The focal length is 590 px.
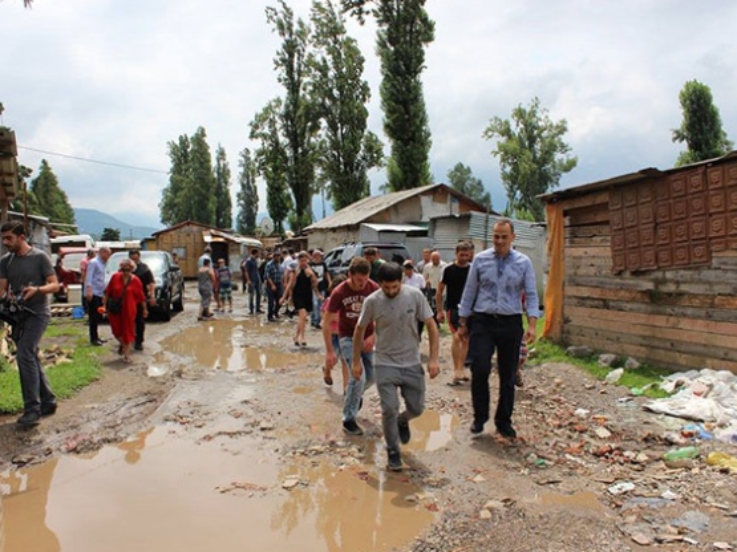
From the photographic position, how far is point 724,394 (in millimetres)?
6323

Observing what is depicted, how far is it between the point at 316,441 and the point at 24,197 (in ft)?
33.3

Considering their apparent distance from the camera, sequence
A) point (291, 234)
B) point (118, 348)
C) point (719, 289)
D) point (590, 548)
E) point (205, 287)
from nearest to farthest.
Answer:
point (590, 548)
point (719, 289)
point (118, 348)
point (205, 287)
point (291, 234)

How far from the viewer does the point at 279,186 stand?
45740 mm

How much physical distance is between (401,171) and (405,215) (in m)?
6.82

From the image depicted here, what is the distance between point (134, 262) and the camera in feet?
35.5

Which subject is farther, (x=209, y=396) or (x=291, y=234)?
(x=291, y=234)

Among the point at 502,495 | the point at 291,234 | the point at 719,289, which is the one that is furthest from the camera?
the point at 291,234

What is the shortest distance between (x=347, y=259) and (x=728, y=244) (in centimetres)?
1153

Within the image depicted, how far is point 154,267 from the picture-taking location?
15.3m

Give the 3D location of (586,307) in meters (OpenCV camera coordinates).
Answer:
(3.42, 0.49, 9.32)

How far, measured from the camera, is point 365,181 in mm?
39837

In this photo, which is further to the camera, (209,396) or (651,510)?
(209,396)

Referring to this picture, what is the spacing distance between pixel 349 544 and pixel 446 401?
3616 millimetres

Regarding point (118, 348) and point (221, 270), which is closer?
point (118, 348)

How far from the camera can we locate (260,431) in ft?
19.4

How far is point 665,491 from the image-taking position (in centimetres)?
439

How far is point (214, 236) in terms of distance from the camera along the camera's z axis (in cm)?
3702

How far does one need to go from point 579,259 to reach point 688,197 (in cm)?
216

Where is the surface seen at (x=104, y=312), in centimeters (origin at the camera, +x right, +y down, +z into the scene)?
(-472, 65, 1033)

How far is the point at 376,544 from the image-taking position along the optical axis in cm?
366

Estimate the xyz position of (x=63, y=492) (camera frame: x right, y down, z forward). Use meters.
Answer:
(-2.34, 1.66, 4.41)

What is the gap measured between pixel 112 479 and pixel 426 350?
7012 mm
